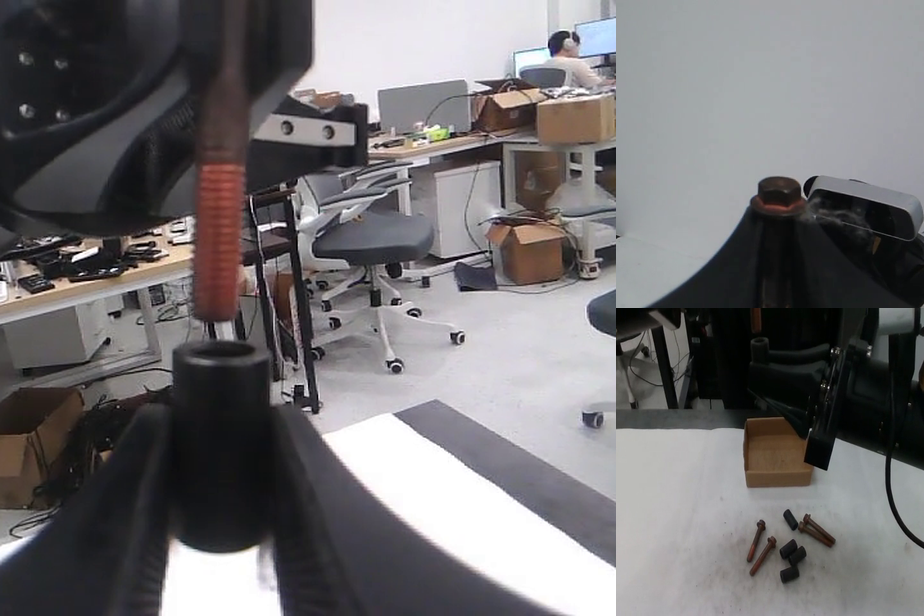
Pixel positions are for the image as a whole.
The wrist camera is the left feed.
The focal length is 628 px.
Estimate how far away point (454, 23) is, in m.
4.728
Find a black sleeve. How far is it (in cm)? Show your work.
Pixel: (222, 448)
Opposite edges: (222, 340), (222, 552)
Size in pixels = 552 - 340 = 212 px
True size ≈ 3.5 cm
Depth = focal length * true size / size in pixels = 628 * 3.5 / 212 = 10.4 cm
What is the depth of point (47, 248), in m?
2.027
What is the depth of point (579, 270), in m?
3.140
